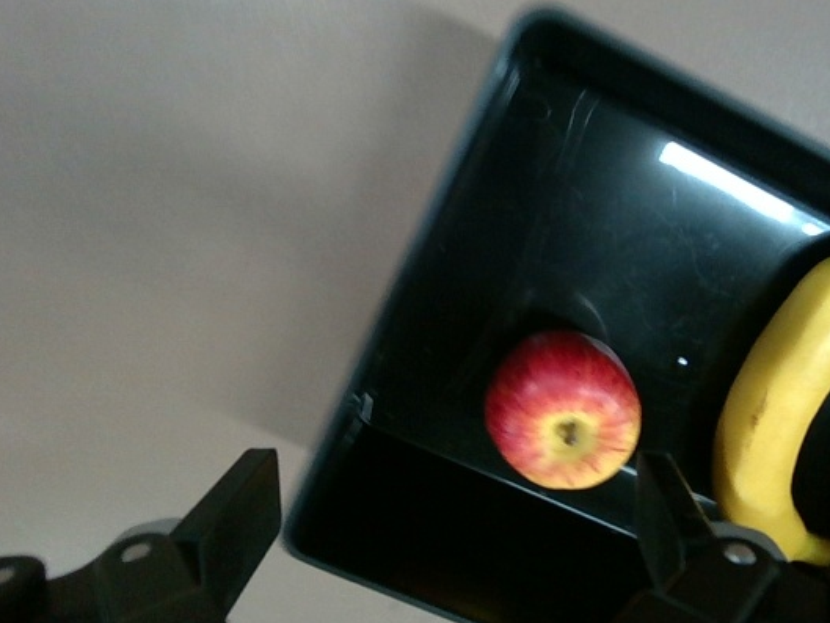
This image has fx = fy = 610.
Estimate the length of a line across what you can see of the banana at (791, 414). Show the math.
True span ≈ 14.8 cm
Edges: (769, 536), (820, 263)
Span in pixels = √((820 − 769)² + (536 − 263)²) = 278 px
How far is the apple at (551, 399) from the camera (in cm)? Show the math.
True span ≈ 7.4 cm
Edges: (507, 355), (621, 468)
Span in pixels = √((621 − 507)² + (468 − 355)²) = 161 px
Depth = focal length × true span / span in pixels = 610 × 7.4 / 161 = 28.0 cm
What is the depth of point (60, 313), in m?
0.333
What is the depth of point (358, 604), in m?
0.382
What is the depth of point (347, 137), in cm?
30.9
